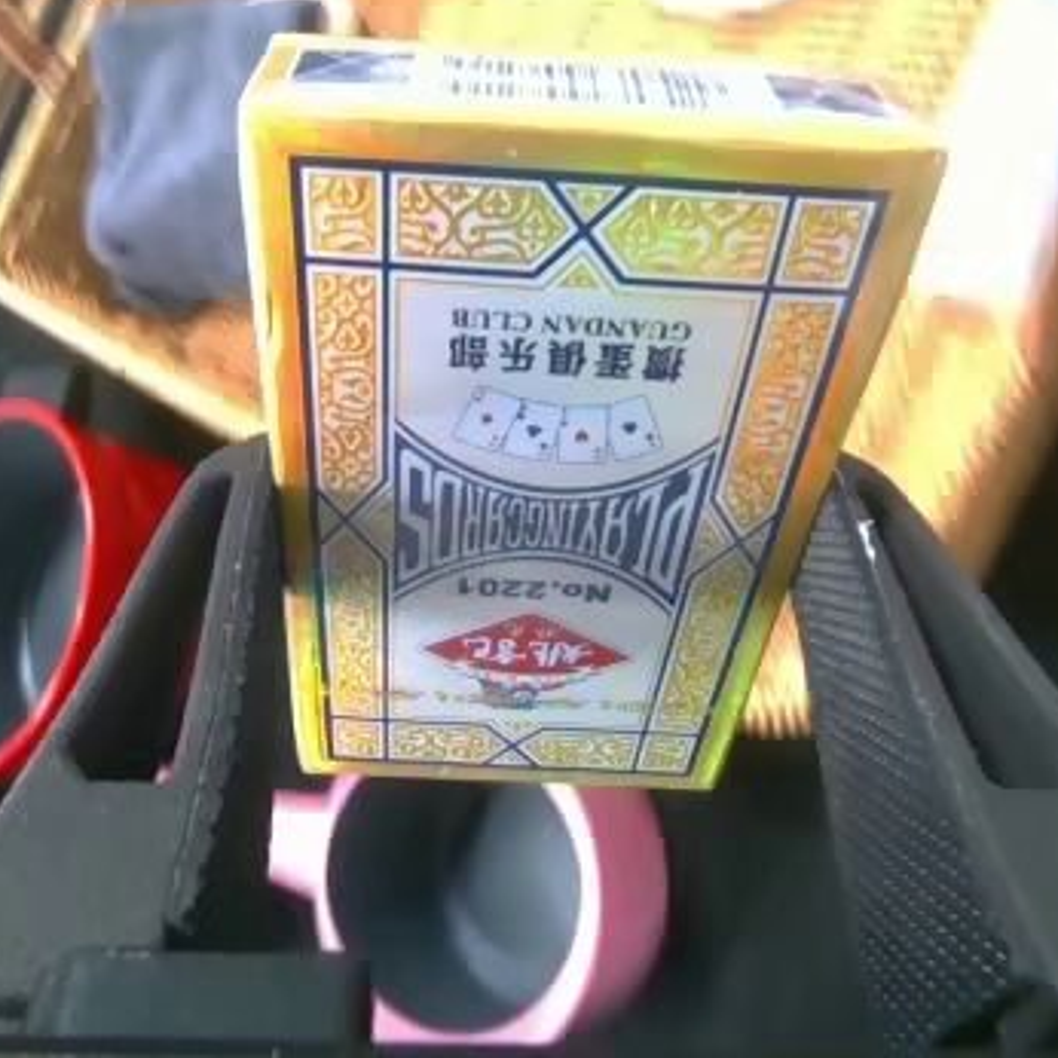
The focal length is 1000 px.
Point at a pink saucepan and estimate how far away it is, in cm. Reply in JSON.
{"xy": [484, 888], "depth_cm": 30.9}
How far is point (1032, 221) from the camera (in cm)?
22.2
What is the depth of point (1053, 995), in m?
0.07
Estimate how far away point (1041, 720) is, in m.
0.09
